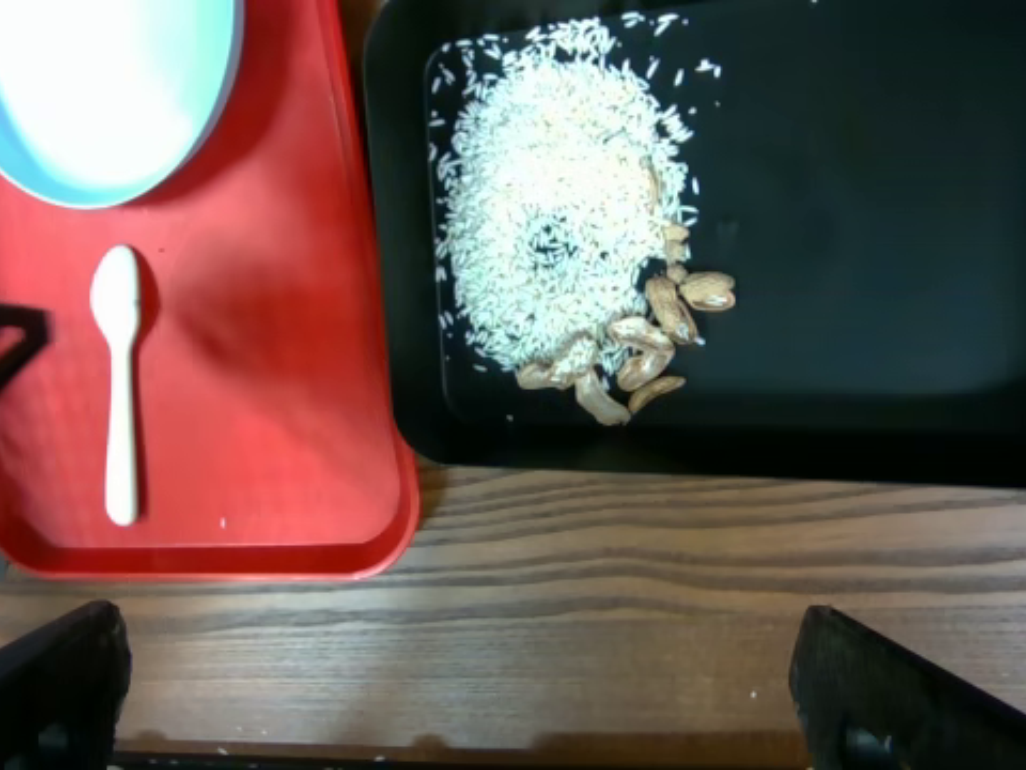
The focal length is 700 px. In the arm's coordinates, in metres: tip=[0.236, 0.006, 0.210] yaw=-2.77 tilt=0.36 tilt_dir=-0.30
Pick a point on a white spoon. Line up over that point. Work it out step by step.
White spoon: at (116, 302)
Spot straight below the gripper: (602, 366)
Gap right in the picture ≈ -0.255 m
Gap up in the picture ≈ 0.019 m
Picture right, in the arm's axes = (cos(yaw), sin(yaw)) = (cos(-2.77), sin(-2.77)) = (-0.932, -0.363)
Picture up, in the arm's axes = (-sin(yaw), cos(yaw)) = (0.363, -0.932)
Move = gap right × picture right + gap up × picture up = -0.255 × (-0.932, -0.363) + 0.019 × (0.363, -0.932) = (0.245, 0.075) m
Goal = tip + move = (0.236, 0.006) + (0.245, 0.075) = (0.481, 0.081) m
Length of the move = √(0.245² + 0.075²) = 0.256 m
Lined up already (within 0.02 m)? 0.256 ≥ 0.02, so no
